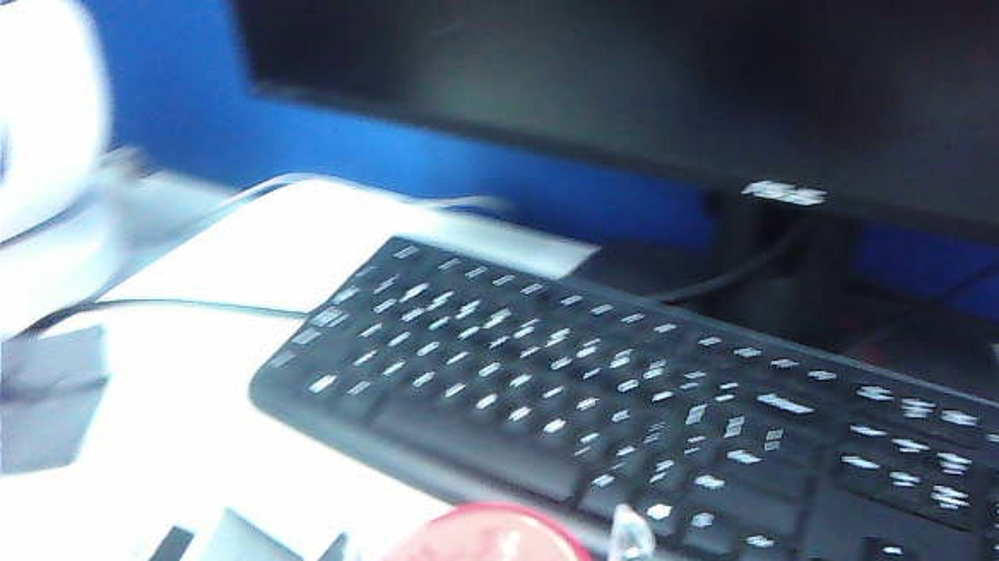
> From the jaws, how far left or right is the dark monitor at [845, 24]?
Right by 116 millimetres
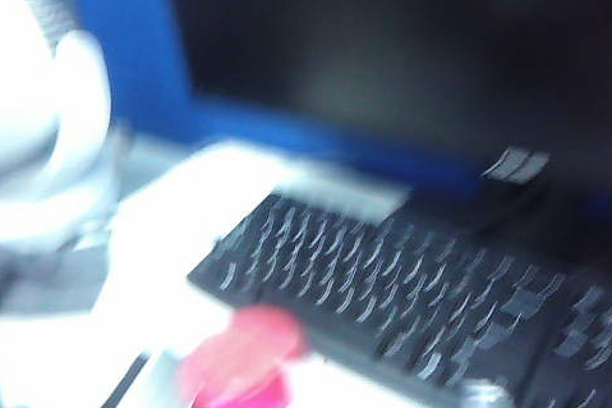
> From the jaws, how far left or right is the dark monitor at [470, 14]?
Right by 104 millimetres
